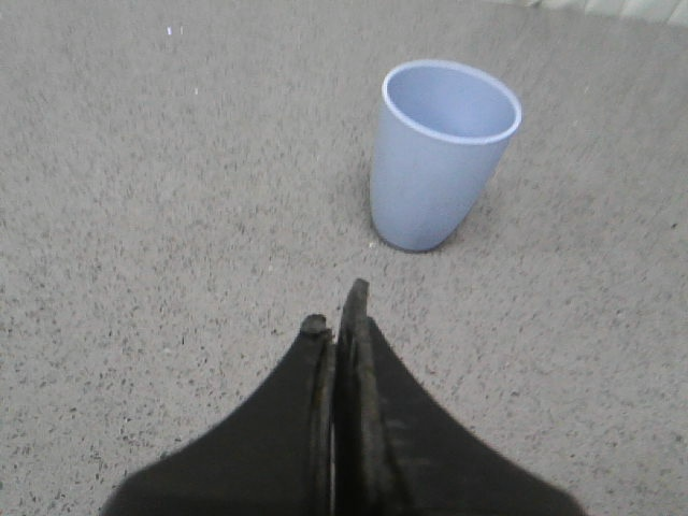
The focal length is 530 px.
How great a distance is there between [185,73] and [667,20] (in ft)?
2.04

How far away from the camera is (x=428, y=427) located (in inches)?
2.98

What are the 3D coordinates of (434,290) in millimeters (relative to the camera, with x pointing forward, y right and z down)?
(334, 57, 36)

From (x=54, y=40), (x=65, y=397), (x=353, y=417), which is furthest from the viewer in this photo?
(x=54, y=40)

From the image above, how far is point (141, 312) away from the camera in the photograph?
29.4cm

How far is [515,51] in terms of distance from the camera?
576 millimetres

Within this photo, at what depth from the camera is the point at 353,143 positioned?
42.5 cm

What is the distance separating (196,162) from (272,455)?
0.34 meters

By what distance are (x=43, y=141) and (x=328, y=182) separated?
0.20 metres

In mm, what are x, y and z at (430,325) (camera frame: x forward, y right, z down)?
(316, 51, 54)

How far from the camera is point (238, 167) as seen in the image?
1.268 ft

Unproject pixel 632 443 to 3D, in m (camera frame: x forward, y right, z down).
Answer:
(0.281, 0.152, 0.111)

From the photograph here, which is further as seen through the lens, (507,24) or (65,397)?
(507,24)

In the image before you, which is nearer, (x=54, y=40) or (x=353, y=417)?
(x=353, y=417)

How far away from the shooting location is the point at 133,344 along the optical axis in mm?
281

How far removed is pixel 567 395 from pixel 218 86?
35.4 centimetres

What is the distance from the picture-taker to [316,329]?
0.375 ft

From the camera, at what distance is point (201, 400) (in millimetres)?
265

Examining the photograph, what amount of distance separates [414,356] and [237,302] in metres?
0.11

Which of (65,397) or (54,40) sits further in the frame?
(54,40)

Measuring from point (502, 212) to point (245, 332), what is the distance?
8.32 inches

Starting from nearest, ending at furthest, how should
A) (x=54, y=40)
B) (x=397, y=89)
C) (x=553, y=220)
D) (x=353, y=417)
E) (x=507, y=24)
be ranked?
(x=353, y=417) → (x=397, y=89) → (x=553, y=220) → (x=54, y=40) → (x=507, y=24)

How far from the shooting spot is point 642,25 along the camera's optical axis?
0.67 meters
